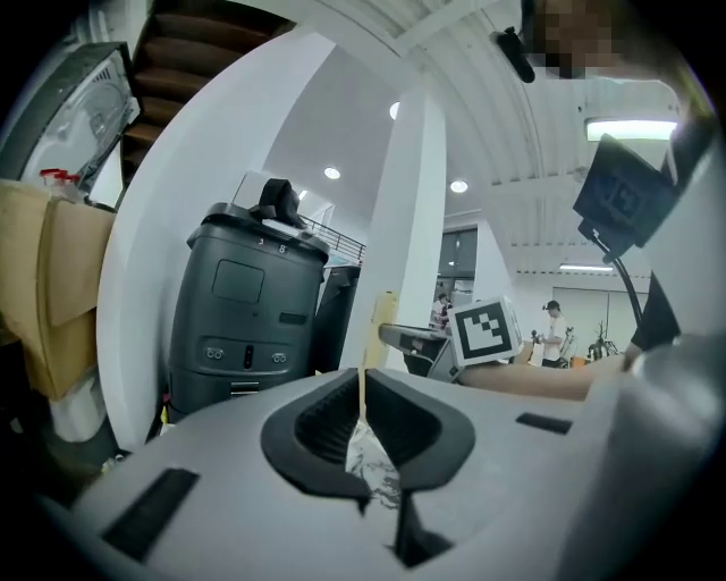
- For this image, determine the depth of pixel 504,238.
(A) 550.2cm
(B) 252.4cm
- B
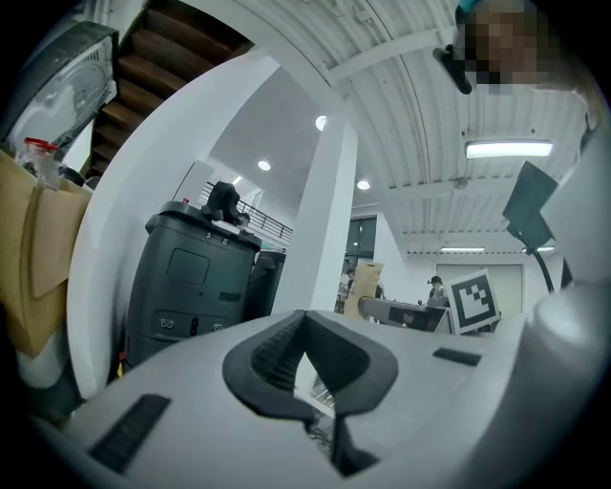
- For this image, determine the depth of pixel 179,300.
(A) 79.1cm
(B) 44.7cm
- B
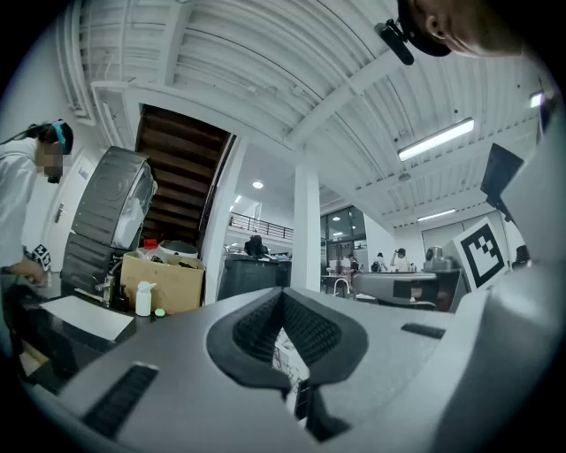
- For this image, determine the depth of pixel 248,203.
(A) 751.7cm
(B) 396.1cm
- A
